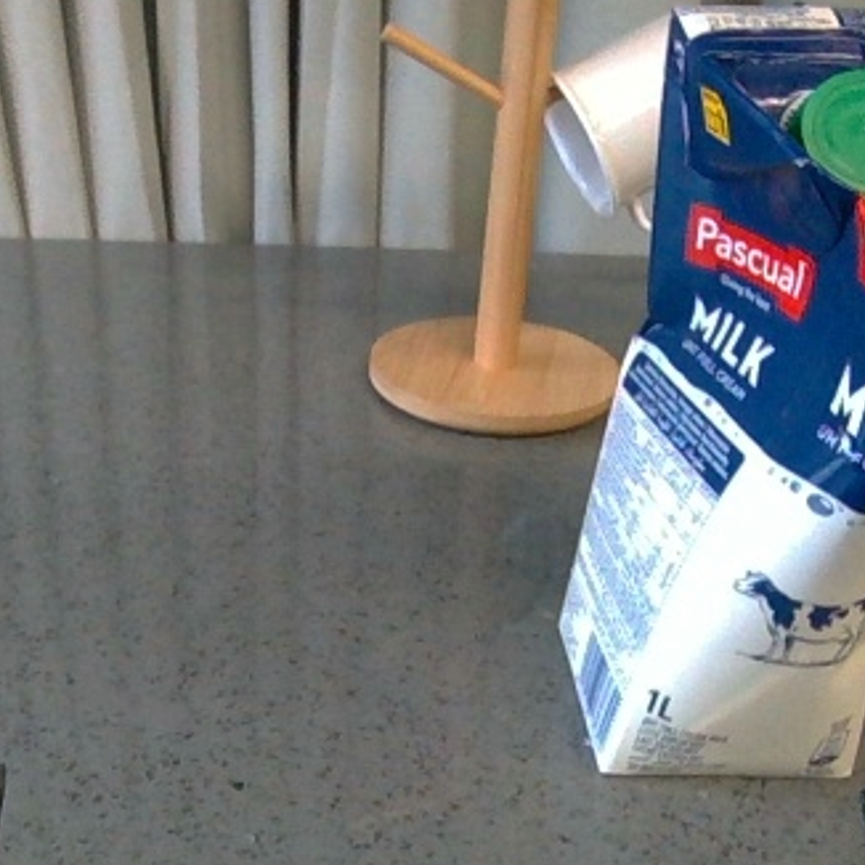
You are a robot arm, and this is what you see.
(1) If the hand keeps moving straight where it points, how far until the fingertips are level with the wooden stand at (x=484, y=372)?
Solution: Roughly 40 cm.
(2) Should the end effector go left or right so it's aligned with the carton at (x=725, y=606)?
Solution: Right.
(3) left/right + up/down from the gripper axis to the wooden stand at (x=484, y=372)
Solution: Right by 7 cm and down by 14 cm.
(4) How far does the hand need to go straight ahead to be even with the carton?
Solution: Roughly 13 cm.
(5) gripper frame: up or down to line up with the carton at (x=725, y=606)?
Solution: Down.
